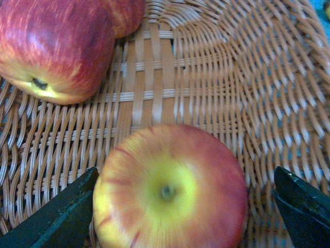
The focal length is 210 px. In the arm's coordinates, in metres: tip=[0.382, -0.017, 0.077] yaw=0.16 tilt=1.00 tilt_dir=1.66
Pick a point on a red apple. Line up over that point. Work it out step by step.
Red apple: pixel (170, 191)
Going straight down, the gripper lands at: (182, 170)
Error right in the image ≈ -0.009 m
Error up in the image ≈ -0.015 m
Image right, in the arm's axes = (cos(yaw), sin(yaw)) = (cos(0.16), sin(0.16)) = (0.987, 0.159)
Image up, in the arm's axes = (-sin(yaw), cos(yaw)) = (-0.159, 0.987)
Move = error right × image right + error up × image up = -0.009 × (0.987, 0.159) + (-0.015) × (-0.159, 0.987) = (-0.006, -0.016) m
New position = tip + move = (0.382, -0.017) + (-0.006, -0.016) = (0.376, -0.033) m
Length of the move = √((-0.006)² + (-0.016)²) = 0.017 m
Lined up already (within 0.02 m)? 0.017 < 0.02, so yes
